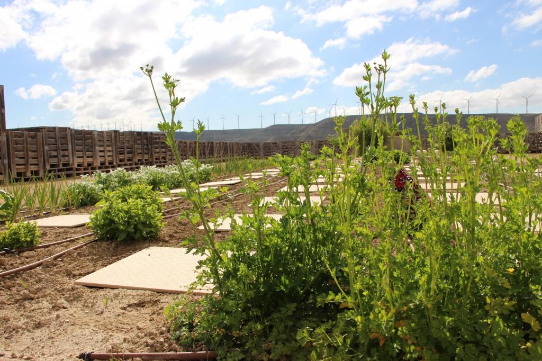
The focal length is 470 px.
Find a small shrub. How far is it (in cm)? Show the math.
Location: (128, 214)
Opposite edges: (90, 225), (161, 204)
Span in pixels = √((161 − 90)² + (225 − 204)²) = 74 px
Actual span ≈ 36.7 cm
Distance = focal length × actual span ÷ span in pixels = 470 × 36.7 ÷ 74 = 233.1 cm
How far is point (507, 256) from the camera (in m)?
1.209
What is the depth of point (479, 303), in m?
1.210
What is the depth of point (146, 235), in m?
2.323
